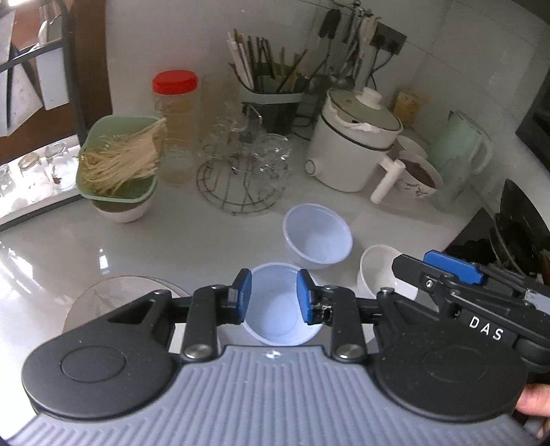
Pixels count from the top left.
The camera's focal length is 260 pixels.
[INFO] line length the surface at <403, 114> to the surface at <95, 248> (inches): 44
[INFO] depth reading for the surface at <170, 268> (inches): 14
[INFO] farther target (the surface at <206, 208>, the surface at <95, 248>): surface at <206, 208>
[INFO] range the surface at <252, 298> to the surface at <209, 310> (inches): 11
[INFO] the surface at <252, 298> camera range (inches): 14
[INFO] the surface at <403, 114> distance from viewpoint (inches): 36
[INFO] the surface at <440, 100> camera distance (inches): 33
[INFO] camera-to-surface at <209, 310> distance (inches): 3
